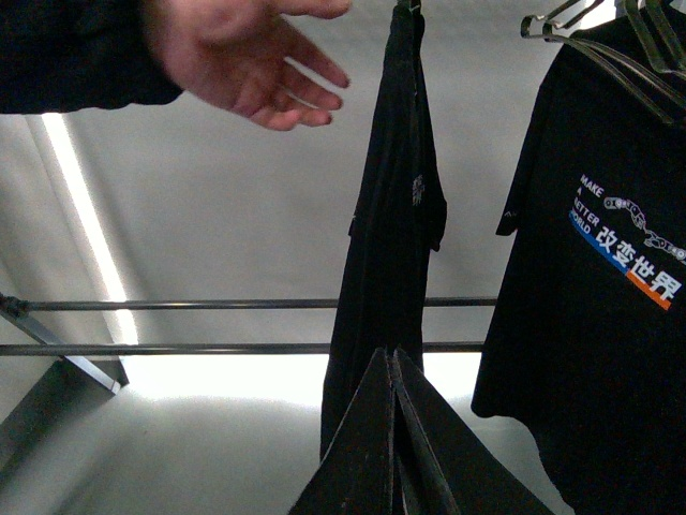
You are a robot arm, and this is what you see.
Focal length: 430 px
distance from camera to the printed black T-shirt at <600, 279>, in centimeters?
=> The depth is 60.8 cm.
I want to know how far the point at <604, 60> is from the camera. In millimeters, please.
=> Somewhere near 461 mm.
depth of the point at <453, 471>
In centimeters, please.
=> Close to 6.3 cm.
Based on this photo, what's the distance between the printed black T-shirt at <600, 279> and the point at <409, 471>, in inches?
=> About 25.1 in apart.
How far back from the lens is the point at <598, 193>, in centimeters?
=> Roughly 59.4 cm.
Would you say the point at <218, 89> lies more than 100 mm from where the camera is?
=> yes
